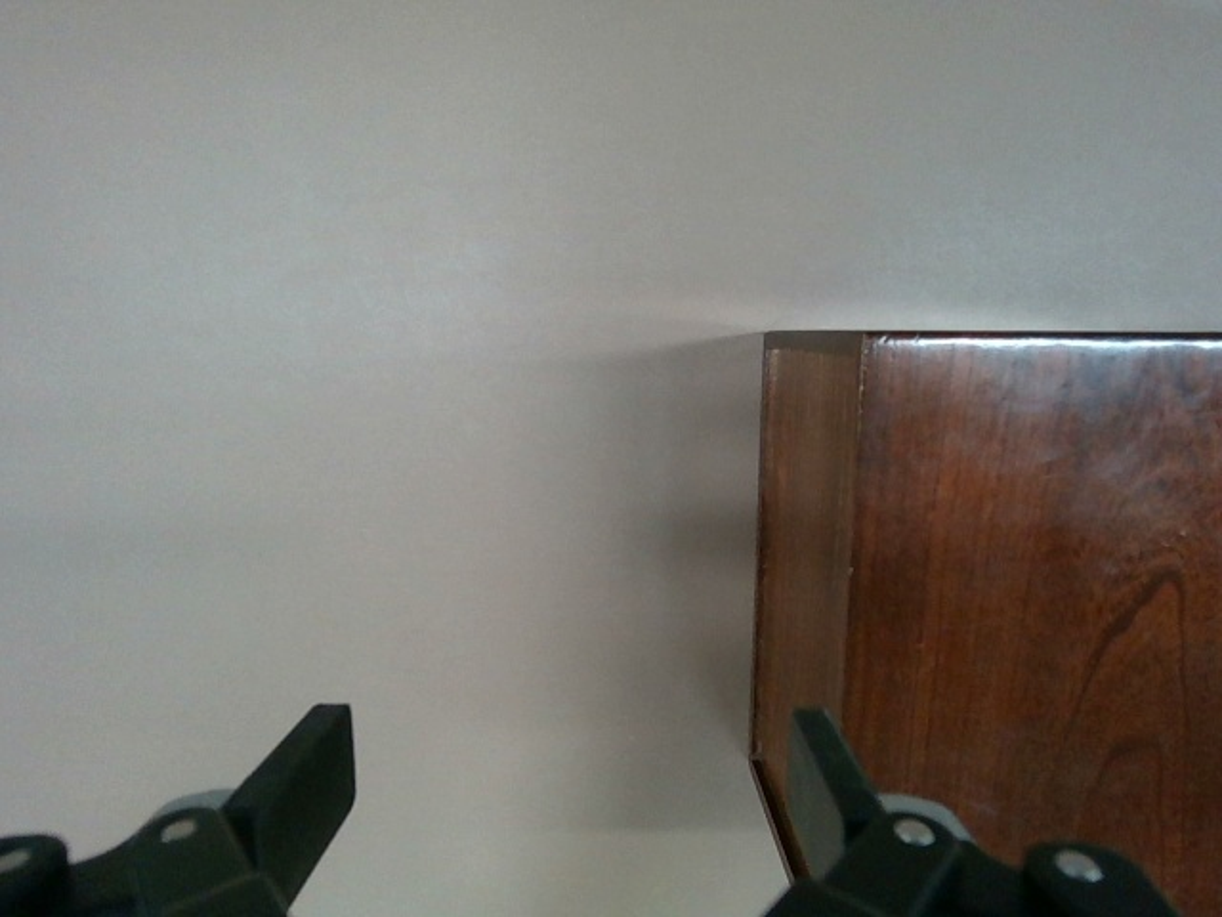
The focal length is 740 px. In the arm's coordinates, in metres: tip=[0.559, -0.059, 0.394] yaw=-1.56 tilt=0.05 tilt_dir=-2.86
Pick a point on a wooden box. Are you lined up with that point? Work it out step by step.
Wooden box: pixel (990, 507)
Where the gripper would land: (596, 475)
Error right in the image: about 0.191 m
Error up in the image: about 0.014 m, ignoring height (the point only appears below the landing spot because of the viewpoint)
Image right, in the arm's axes = (cos(yaw), sin(yaw)) = (cos(-1.56), sin(-1.56)) = (0.011, -1.000)
Image up, in the arm's axes = (-sin(yaw), cos(yaw)) = (1.000, 0.011)
Move = error right * image right + error up * image up = 0.191 * (0.011, -1.000) + 0.014 * (1.000, 0.011) = (0.016, -0.191) m
Goal = tip + move = (0.559, -0.059) + (0.016, -0.191) = (0.575, -0.250) m
Distance to move = sqrt(0.016^2 + (-0.191)^2) = 0.192 m
Lined up (within 0.02 m)? 0.192 >= 0.02, so no
